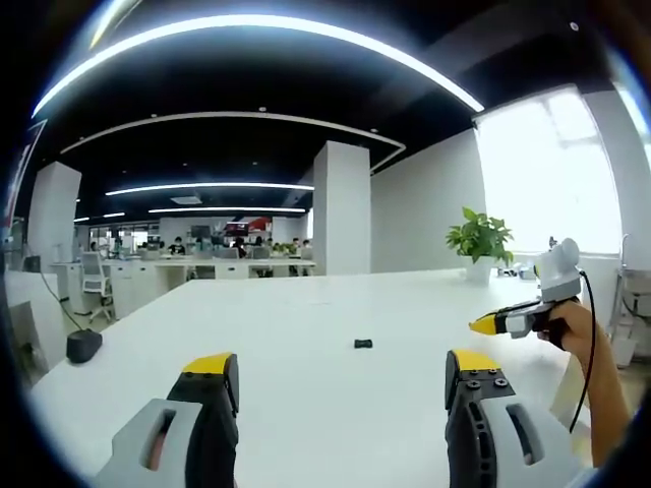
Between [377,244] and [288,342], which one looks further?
[377,244]

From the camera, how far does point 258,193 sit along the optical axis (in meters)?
5.124

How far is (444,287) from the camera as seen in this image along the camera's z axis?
30.30 inches

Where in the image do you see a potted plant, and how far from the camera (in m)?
(479,244), 0.843 m

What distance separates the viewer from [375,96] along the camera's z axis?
2068 mm

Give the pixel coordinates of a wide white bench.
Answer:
(305,316)

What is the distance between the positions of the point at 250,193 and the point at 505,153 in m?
5.367

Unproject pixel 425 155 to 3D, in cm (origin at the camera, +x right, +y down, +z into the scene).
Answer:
(142.9, -155.3, 288.0)

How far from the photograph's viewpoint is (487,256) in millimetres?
820

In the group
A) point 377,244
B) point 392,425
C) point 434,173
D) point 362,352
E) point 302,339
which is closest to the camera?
point 392,425

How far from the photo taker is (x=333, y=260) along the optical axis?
3.437m

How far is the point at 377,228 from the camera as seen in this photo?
13.693 feet

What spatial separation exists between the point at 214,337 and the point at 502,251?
1.108m

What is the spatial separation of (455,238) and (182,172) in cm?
534.7

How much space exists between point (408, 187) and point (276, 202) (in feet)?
11.536

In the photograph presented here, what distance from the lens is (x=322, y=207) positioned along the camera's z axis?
3.544 meters

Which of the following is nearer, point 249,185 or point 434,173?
point 434,173

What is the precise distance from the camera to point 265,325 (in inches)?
15.57

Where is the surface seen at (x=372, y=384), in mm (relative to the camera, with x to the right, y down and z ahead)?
(43, 144, 204)
